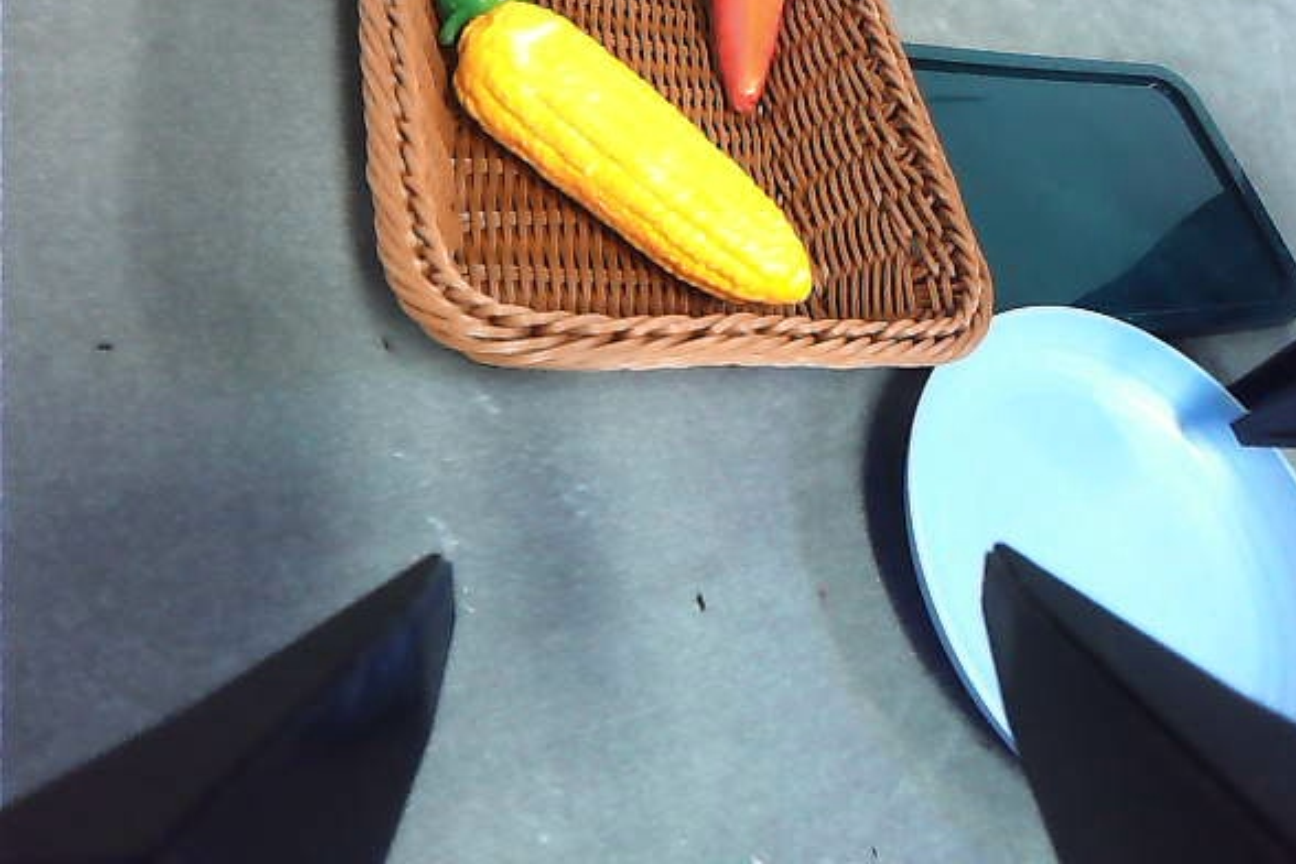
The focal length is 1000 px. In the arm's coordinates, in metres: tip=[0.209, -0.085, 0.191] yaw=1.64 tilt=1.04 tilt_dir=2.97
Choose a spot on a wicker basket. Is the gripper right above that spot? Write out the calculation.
Wicker basket: pixel (422, 228)
Spot straight below the gripper: (475, 837)
Offset right in the image: about -0.045 m
Offset up in the image: about 0.128 m
Image right, in the arm's axes = (cos(yaw), sin(yaw)) = (cos(1.64), sin(1.64)) = (-0.069, 0.998)
Image up, in the arm's axes = (-sin(yaw), cos(yaw)) = (-0.998, -0.069)
Move = offset right * image right + offset up * image up = -0.045 * (-0.069, 0.998) + 0.128 * (-0.998, -0.069) = (-0.125, -0.054) m
Target = tip + move = (0.209, -0.085) + (-0.125, -0.054) = (0.084, -0.139) m
Distance to move = sqrt((-0.125)^2 + (-0.054)^2) = 0.136 m
Lined up (within 0.02 m)? 0.136 >= 0.02, so no
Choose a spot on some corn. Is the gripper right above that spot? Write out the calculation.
Corn: pixel (631, 150)
Spot straight below the gripper: (475, 837)
Offset right in the image: about 0.011 m
Offset up in the image: about 0.187 m
Image right, in the arm's axes = (cos(yaw), sin(yaw)) = (cos(1.64), sin(1.64)) = (-0.069, 0.998)
Image up, in the arm's axes = (-sin(yaw), cos(yaw)) = (-0.998, -0.069)
Move = offset right * image right + offset up * image up = 0.011 * (-0.069, 0.998) + 0.187 * (-0.998, -0.069) = (-0.187, -0.002) m
Target = tip + move = (0.209, -0.085) + (-0.187, -0.002) = (0.022, -0.087) m
Distance to move = sqrt((-0.187)^2 + (-0.002)^2) = 0.187 m
Lined up (within 0.02 m)? 0.187 >= 0.02, so no
